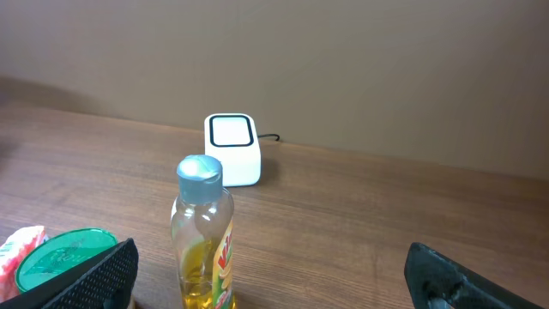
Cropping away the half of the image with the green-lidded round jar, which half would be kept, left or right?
right

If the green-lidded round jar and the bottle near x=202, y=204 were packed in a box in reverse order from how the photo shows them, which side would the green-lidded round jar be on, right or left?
right

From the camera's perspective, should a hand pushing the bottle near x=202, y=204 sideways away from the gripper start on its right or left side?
right

